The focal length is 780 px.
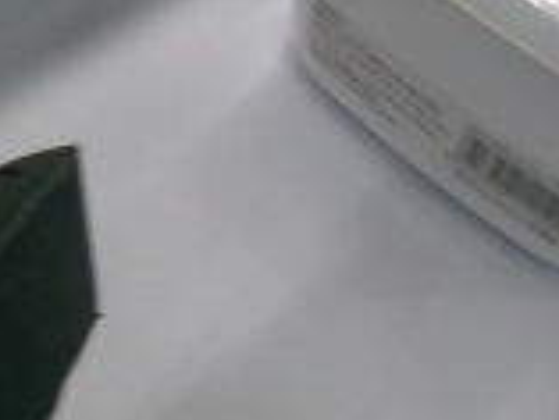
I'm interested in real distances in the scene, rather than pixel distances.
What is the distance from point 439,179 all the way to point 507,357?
0.04 m

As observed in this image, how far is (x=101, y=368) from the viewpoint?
0.484 feet

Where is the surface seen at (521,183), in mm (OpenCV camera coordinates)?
(46, -5, 148)

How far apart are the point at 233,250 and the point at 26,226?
0.258 feet

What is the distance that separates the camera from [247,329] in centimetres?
15.4

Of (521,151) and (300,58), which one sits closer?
(521,151)

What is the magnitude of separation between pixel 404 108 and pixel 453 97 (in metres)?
0.01

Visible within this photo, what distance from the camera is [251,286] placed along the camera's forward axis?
0.16 meters

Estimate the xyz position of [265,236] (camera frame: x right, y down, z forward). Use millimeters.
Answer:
(-3, 6, 165)

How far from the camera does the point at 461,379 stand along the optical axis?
0.15m

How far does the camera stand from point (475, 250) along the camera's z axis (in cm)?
16.6

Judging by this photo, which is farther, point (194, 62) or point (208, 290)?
point (194, 62)

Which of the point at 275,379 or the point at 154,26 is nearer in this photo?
the point at 275,379

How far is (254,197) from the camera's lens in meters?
0.17

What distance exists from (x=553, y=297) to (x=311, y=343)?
53 millimetres

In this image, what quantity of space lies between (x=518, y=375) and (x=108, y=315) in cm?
8.2

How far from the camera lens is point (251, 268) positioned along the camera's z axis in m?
0.16

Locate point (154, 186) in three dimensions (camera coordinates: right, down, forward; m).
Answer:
(-0.027, -0.005, 0.169)

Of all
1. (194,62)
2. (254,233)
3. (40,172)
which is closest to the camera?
(40,172)

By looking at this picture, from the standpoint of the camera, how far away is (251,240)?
0.538 feet

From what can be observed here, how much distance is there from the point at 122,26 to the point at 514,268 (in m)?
0.11

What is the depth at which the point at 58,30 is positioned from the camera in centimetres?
19.0

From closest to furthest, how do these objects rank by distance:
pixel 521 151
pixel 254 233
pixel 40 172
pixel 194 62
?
1. pixel 40 172
2. pixel 521 151
3. pixel 254 233
4. pixel 194 62
